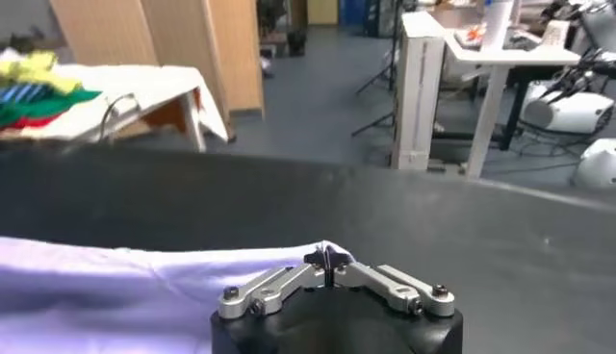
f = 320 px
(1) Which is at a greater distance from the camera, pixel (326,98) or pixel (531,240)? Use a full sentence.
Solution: Of pixel (326,98) and pixel (531,240), the more distant from the viewpoint is pixel (326,98).
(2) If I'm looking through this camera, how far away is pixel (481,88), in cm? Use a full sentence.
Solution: Pixel (481,88) sits 298cm from the camera.
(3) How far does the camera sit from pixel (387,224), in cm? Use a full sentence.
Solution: Pixel (387,224) sits 40cm from the camera.
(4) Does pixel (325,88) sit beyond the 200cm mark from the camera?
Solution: Yep
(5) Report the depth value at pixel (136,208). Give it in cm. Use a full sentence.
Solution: Pixel (136,208) has a depth from the camera of 46cm.
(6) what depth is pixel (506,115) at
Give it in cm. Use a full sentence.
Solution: The distance between the lens and pixel (506,115) is 240cm.
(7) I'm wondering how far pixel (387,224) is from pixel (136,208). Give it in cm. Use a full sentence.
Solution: The Euclidean distance from pixel (136,208) to pixel (387,224) measures 36cm.
